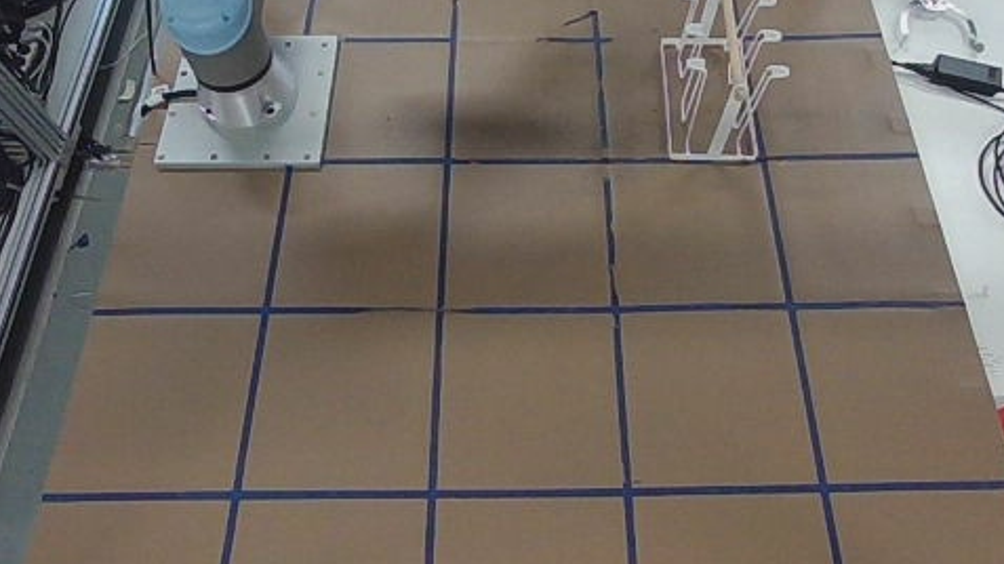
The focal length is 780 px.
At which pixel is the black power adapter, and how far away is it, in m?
(946, 66), 1.333 m
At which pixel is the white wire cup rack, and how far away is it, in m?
(720, 114), 1.074 m
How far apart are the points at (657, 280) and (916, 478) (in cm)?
39.2
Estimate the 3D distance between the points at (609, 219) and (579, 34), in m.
0.354
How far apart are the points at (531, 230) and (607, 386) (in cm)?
24.8
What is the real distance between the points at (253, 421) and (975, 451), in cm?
90.0
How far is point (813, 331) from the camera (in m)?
1.038
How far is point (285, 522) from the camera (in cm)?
92.8
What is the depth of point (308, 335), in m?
1.044
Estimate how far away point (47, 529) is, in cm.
92.5
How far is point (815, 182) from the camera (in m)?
1.149
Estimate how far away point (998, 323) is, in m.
1.121
